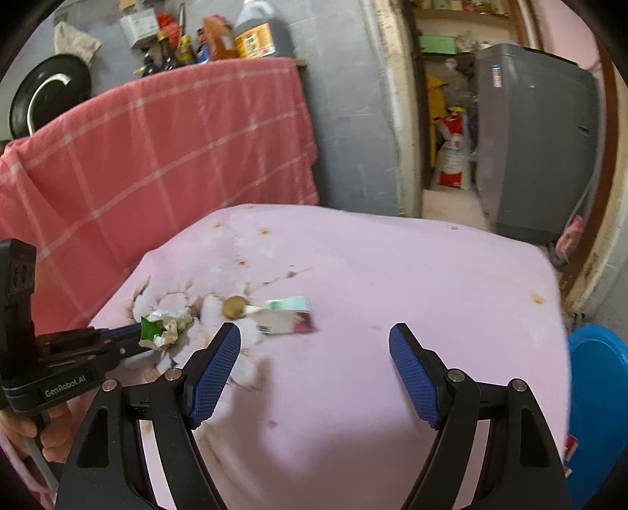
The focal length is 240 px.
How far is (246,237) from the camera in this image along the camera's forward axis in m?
0.262

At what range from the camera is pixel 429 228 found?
215 mm

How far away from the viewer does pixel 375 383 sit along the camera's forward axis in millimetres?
116

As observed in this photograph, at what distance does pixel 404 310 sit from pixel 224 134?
0.373 meters

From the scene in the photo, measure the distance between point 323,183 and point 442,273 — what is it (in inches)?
23.06

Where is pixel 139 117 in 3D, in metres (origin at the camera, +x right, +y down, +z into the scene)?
(-0.222, -0.185, 0.209)

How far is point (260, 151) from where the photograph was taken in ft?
1.391

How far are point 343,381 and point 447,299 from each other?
0.090 meters

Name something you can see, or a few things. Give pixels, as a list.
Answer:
- grey washing machine (537, 146)

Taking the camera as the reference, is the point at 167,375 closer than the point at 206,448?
Yes

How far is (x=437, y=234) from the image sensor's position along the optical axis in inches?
8.11

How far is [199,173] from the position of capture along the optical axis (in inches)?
13.06

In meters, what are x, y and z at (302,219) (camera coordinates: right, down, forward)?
(-0.011, -0.048, 0.273)

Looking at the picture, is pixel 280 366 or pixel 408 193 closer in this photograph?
pixel 280 366

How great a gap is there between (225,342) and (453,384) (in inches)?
3.62

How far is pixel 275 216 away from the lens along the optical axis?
0.934ft

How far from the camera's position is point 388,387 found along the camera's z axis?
113 millimetres
